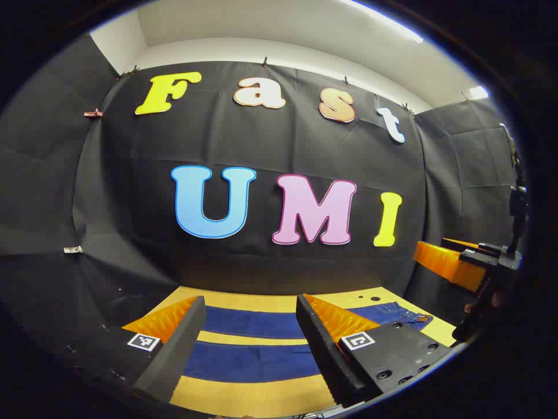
How far from the camera would you say the point at x=114, y=148 is?
Answer:
59.2 centimeters
How far is the point at x=265, y=109 from me, looking through this camera?
Answer:
73.9 centimeters
nearer the camera? the point at x=364, y=221 or the point at x=181, y=172
Answer:
The point at x=181, y=172
In this picture, how far from the camera is the point at x=275, y=227?
Answer:
74.1 centimeters
Give the depth of the point at x=346, y=272 relative to the camera.
Answer:
81.7 centimeters
Give the depth of the point at x=310, y=237 relative to the camera.
Answer:
76.0 centimeters
